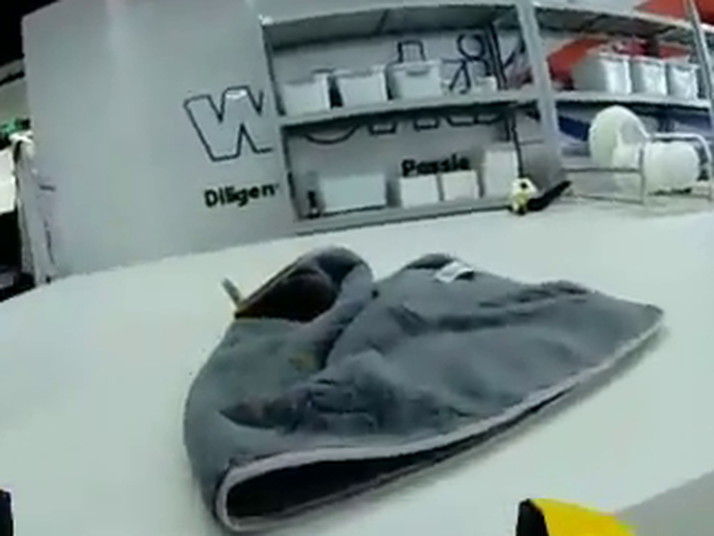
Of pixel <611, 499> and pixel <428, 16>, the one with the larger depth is pixel <428, 16>.
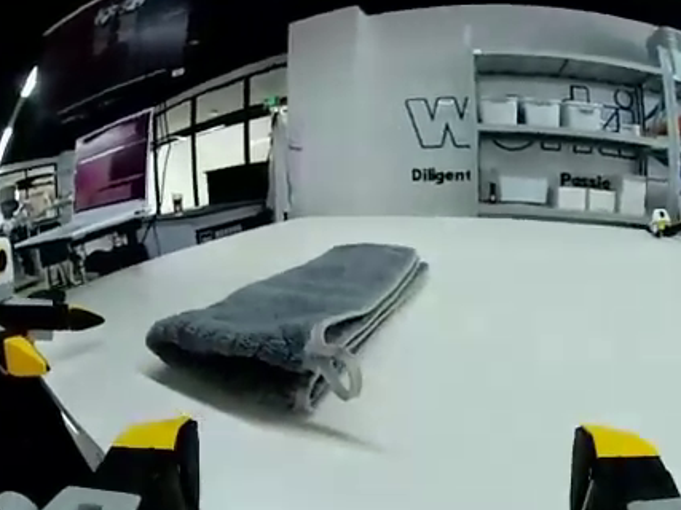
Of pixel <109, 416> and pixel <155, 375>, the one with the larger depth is pixel <155, 375>.
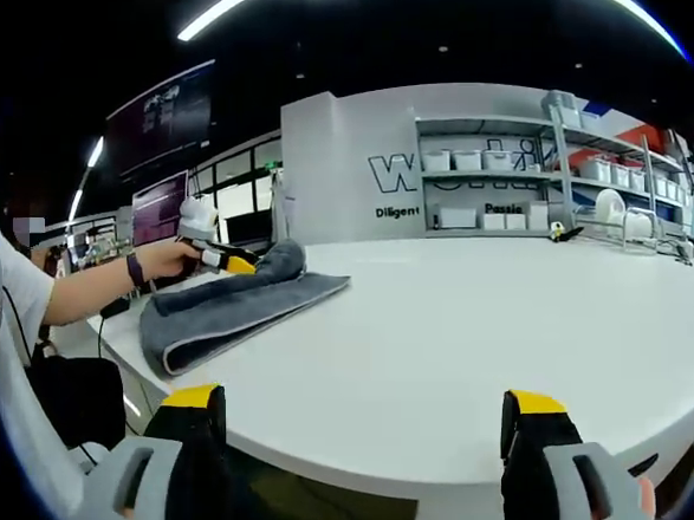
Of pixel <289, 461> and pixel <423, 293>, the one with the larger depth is pixel <423, 293>.
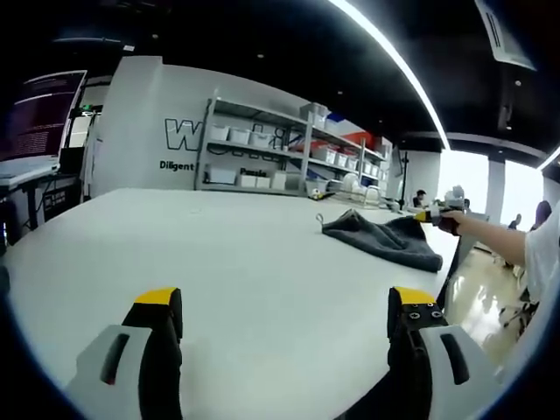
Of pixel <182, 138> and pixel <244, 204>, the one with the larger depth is pixel <182, 138>.
